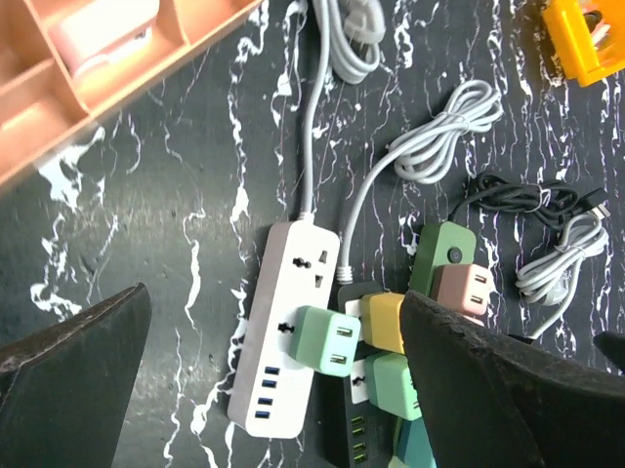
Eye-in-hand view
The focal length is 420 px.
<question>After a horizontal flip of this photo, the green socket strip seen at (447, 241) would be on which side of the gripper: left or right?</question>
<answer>left</answer>
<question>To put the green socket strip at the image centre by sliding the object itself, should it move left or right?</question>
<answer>left</answer>
